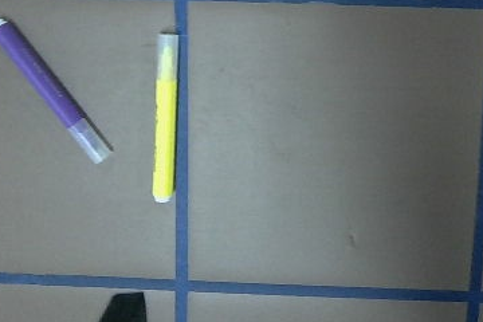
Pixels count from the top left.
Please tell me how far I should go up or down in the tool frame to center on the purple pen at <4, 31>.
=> Up by 5.9 cm
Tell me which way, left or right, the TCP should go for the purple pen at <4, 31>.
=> Left
